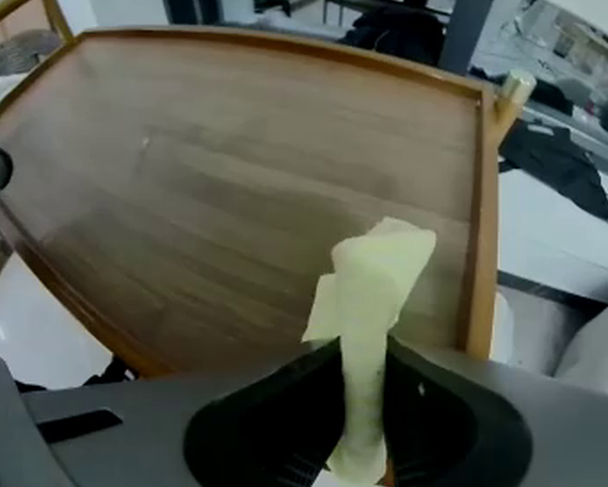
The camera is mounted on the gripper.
true distance the surface at [322, 54] to the surface at [280, 119] (cm) = 10
lens-to-surface at [322, 54] distance (cm) = 23
the surface at [210, 6] vs the surface at [118, 262] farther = surface at [210, 6]
the surface at [210, 6] / the surface at [118, 262] distance (cm) = 113
range to the surface at [568, 199] (cm) = 45
closest between the surface at [555, 303] and the surface at [280, 119] = surface at [280, 119]
distance between the surface at [568, 199] and the surface at [256, 125] (cm) = 71
distance from camera to the surface at [256, 125] (cm) = 20
